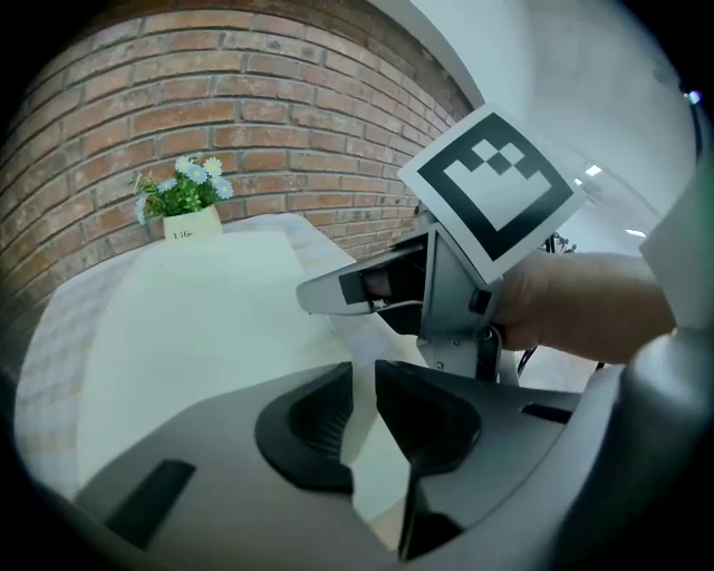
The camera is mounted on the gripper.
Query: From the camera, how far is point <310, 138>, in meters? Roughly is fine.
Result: 0.36
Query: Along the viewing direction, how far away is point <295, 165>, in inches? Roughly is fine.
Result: 15
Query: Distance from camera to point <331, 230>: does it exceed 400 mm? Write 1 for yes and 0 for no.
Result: 1
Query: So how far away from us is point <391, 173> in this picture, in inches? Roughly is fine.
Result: 24
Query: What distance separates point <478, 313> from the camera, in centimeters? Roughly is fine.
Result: 8
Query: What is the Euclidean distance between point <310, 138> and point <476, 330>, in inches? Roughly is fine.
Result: 21
